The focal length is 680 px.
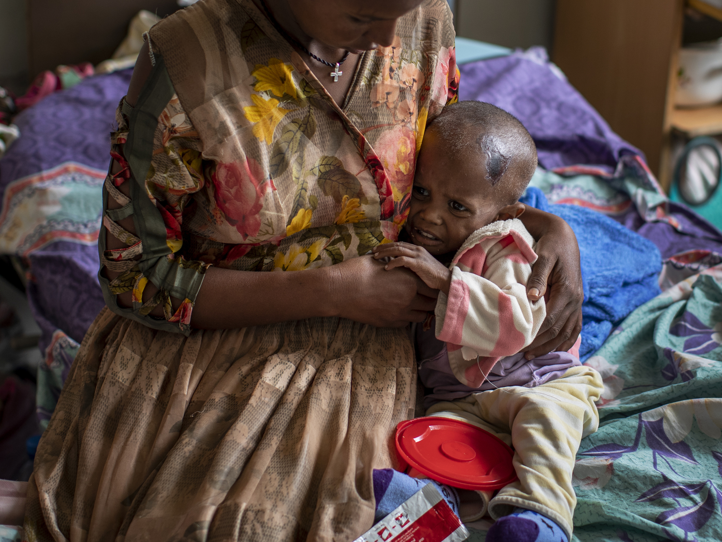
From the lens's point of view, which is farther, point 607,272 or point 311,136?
point 607,272

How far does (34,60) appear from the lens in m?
2.67

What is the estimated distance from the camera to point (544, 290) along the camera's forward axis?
1117mm

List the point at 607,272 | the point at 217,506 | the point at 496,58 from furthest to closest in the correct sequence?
the point at 496,58 > the point at 607,272 > the point at 217,506

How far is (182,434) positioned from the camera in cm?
104

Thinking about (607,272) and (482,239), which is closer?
(482,239)

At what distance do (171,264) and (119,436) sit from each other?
11.0 inches

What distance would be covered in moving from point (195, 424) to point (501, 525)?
47cm

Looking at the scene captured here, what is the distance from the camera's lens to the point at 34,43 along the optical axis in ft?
8.65

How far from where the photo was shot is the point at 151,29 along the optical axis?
39.3 inches

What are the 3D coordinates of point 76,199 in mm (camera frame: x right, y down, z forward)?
(-806, -202, 1957)

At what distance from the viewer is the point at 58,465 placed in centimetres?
107

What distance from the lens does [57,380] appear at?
1560 millimetres

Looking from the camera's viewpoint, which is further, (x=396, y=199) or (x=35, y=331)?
(x=35, y=331)

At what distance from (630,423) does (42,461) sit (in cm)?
99

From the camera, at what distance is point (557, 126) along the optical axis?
224 cm

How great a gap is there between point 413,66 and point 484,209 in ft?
0.92

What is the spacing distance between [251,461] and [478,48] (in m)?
2.10

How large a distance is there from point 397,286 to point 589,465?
431 mm

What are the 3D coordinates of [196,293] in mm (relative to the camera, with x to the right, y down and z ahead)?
(-265, 36, 1105)

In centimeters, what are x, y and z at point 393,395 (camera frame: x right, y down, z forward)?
(5, 21, 113)

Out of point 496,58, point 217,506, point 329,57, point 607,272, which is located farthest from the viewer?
point 496,58

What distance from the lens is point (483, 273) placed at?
3.81 feet
